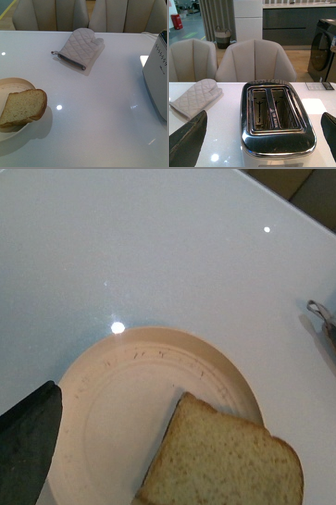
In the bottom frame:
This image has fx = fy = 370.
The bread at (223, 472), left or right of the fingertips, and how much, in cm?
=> 3.4 centimetres to the right
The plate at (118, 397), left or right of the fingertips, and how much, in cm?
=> 6.8 centimetres to the left
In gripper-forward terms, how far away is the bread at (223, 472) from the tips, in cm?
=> 14.3 centimetres
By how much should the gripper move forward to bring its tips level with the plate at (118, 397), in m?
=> 0.206 metres
